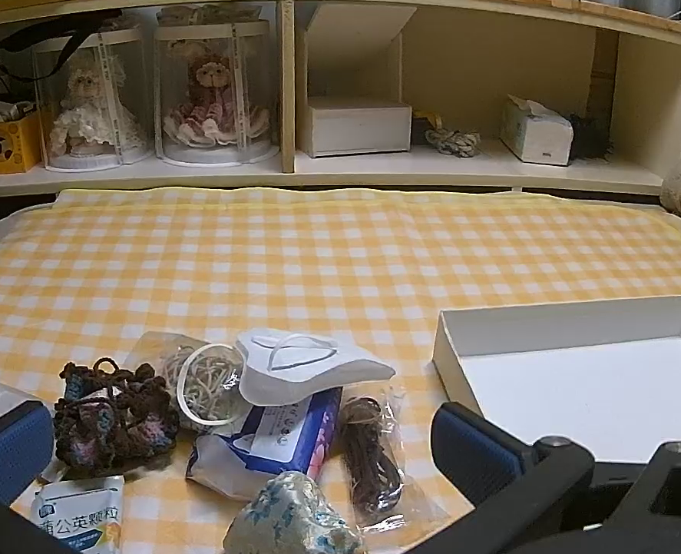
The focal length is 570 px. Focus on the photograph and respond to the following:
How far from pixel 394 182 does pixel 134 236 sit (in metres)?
0.391

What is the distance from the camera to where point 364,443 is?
41.1 centimetres

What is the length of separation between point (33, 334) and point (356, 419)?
306 millimetres

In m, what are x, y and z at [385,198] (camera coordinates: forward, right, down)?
(0.803, 0.064, -0.109)

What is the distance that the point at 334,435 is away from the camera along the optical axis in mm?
435

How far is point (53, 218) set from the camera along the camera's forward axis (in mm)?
693

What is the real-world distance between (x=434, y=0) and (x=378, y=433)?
1.948ft

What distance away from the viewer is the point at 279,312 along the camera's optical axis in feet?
1.858

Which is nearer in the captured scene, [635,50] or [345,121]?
[345,121]

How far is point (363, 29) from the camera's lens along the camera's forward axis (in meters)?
0.851

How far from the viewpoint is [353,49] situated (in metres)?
0.905

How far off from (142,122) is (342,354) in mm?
638

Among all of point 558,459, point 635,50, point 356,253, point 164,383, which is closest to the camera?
point 558,459

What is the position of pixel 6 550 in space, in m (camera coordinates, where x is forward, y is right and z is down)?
(0.057, -0.041, 0.035)

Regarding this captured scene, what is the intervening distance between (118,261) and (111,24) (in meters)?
0.415

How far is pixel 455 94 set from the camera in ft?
3.402

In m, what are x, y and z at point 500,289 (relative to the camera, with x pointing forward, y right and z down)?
(0.638, 0.183, 0.014)

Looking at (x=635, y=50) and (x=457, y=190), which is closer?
(x=457, y=190)

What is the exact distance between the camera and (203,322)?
537 mm

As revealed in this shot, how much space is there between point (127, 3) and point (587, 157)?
2.773 ft

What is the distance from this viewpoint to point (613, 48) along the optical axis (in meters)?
1.032

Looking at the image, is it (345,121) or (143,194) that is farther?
(345,121)

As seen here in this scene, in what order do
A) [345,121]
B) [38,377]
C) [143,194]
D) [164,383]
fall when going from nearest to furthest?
[164,383]
[38,377]
[143,194]
[345,121]
